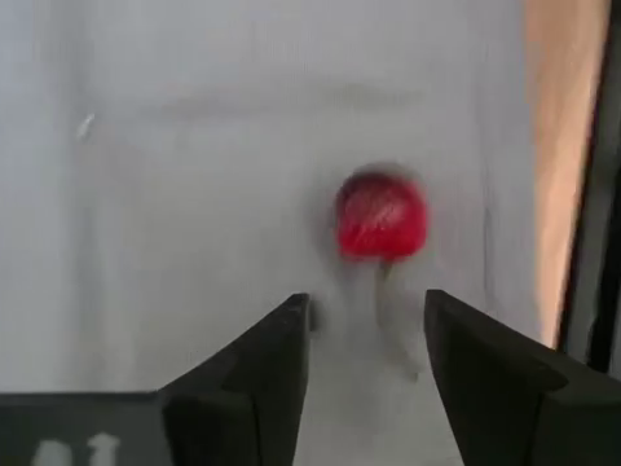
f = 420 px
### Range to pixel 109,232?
about 0.120m

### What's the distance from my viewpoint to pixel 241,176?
about 0.119m

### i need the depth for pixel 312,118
about 0.119m

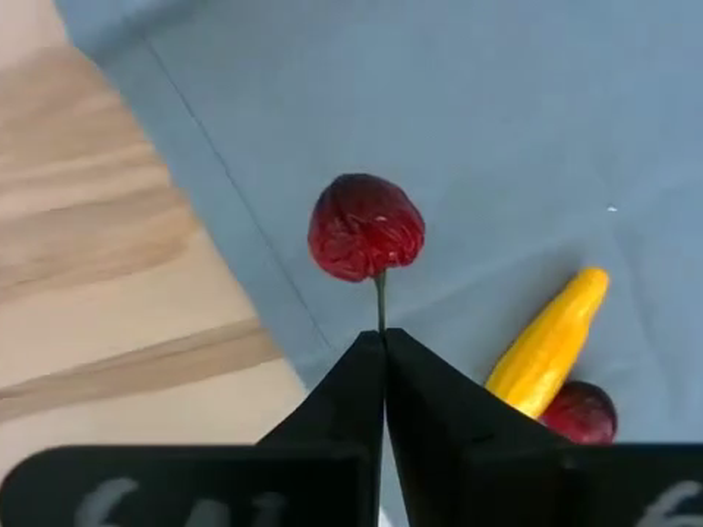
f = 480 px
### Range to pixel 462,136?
about 0.142m

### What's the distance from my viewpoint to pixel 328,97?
about 0.134m

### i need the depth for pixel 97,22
about 0.121m

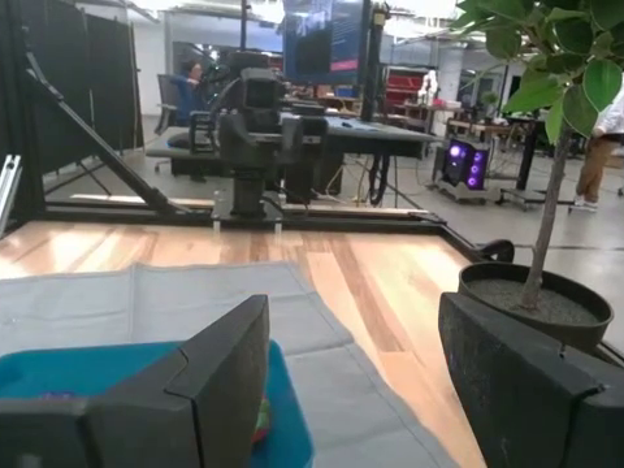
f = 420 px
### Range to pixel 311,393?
about 0.359m

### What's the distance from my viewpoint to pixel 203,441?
about 0.061m

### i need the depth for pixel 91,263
about 0.568m

